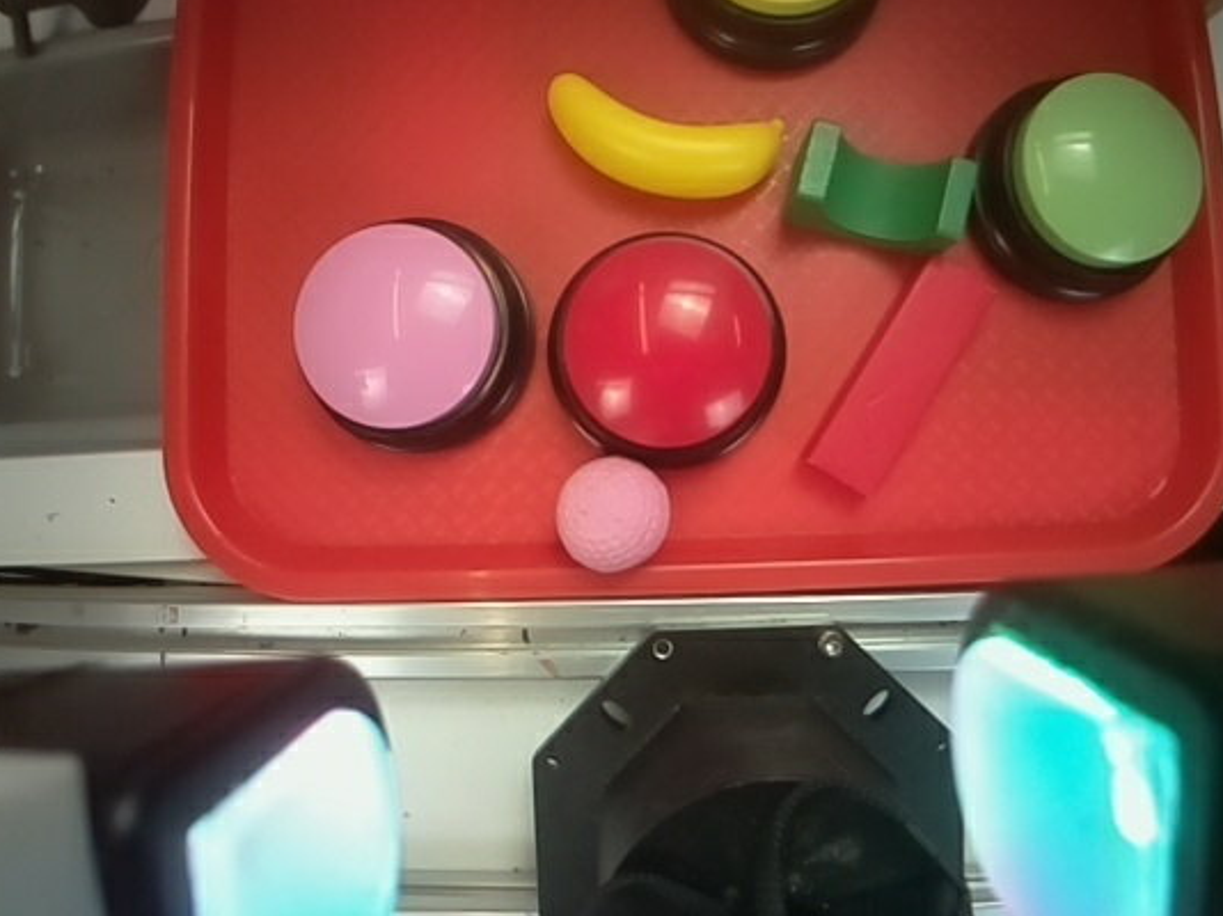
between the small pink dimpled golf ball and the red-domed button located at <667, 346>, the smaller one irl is the small pink dimpled golf ball.
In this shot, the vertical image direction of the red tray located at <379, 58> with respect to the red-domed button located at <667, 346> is up.
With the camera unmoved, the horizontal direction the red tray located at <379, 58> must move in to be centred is right.
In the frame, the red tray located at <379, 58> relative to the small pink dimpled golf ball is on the left.
